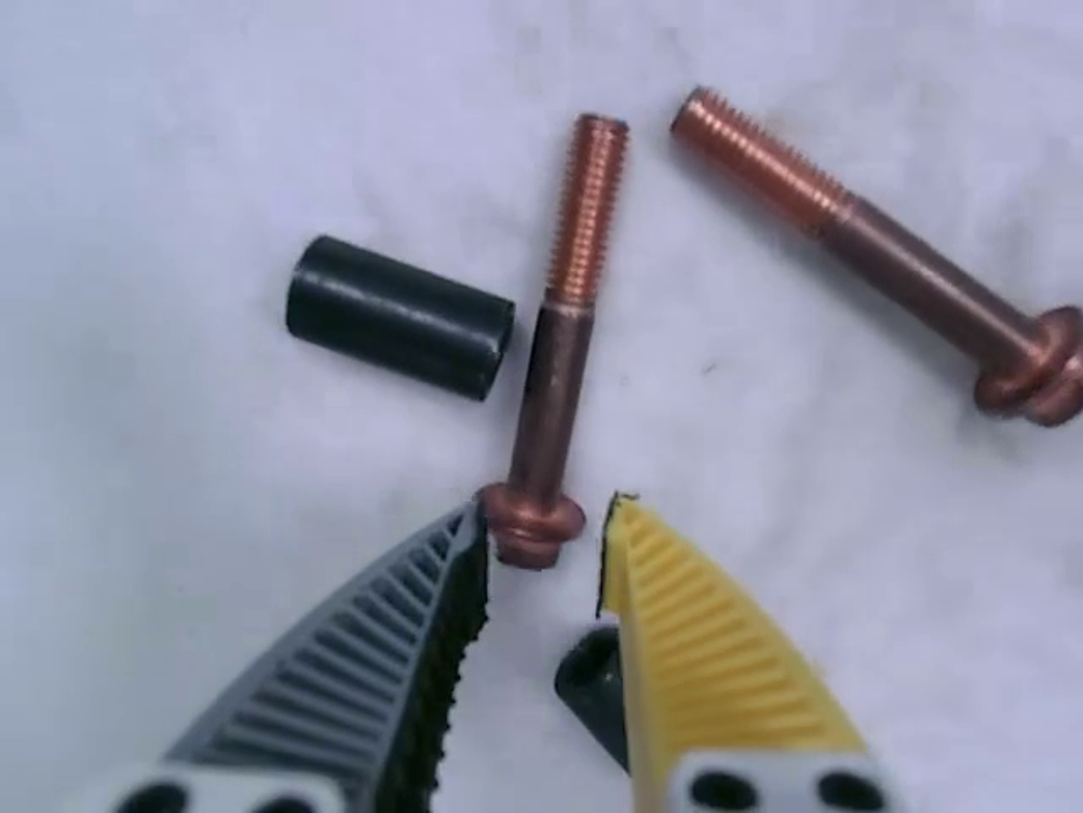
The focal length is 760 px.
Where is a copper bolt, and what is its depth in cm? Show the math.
Pixel: (532, 515)
Edge pixels: (526, 568), (576, 122)
Size in the image = sqrt((576 - 526)^2 + (568 - 122)^2) = 449 px
Real size ≈ 7.5 cm
Distance = focal length * real size / size in the image = 760 * 7.5 / 449 = 12.7 cm
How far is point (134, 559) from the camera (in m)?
0.161
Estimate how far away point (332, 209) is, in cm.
13.3
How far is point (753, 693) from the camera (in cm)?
8.9
